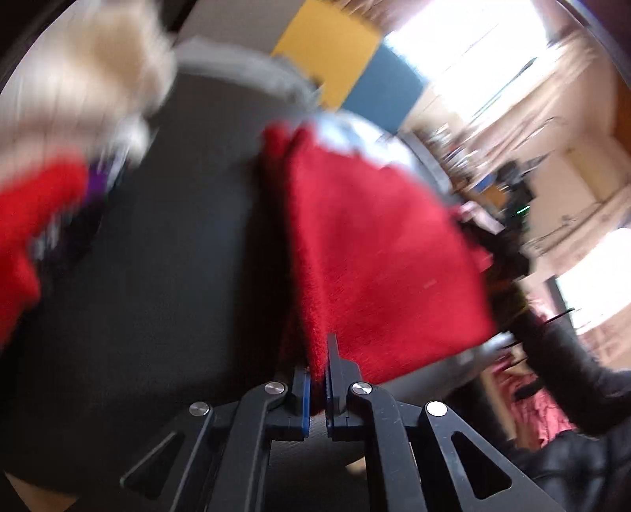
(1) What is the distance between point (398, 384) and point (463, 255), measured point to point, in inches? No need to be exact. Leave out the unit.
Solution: 7
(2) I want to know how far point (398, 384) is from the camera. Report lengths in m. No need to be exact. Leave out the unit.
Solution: 0.18
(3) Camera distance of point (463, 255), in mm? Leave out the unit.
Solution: 264
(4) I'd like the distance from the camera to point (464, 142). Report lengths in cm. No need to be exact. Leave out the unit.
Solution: 142
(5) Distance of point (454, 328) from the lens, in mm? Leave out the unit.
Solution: 199
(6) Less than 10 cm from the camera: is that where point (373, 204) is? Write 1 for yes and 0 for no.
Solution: 0
